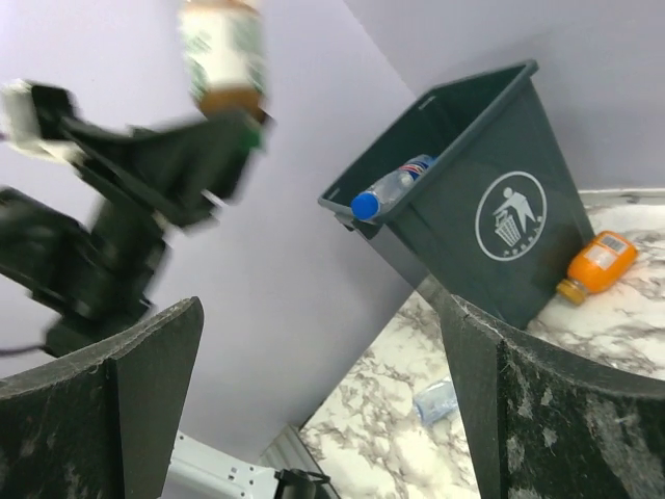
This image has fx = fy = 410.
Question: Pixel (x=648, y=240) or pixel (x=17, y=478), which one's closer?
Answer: Depth-wise, of pixel (x=17, y=478) and pixel (x=648, y=240), the nearer is pixel (x=17, y=478).

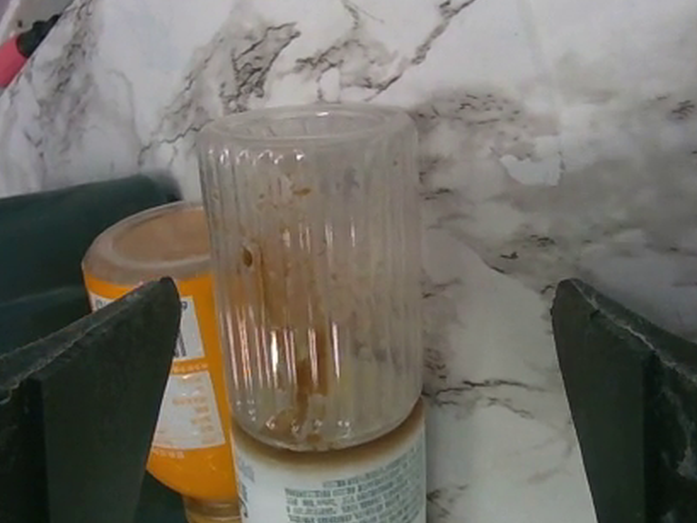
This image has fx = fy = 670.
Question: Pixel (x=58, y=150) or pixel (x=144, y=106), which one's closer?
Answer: Depth-wise, of pixel (x=144, y=106) and pixel (x=58, y=150), the nearer is pixel (x=144, y=106).

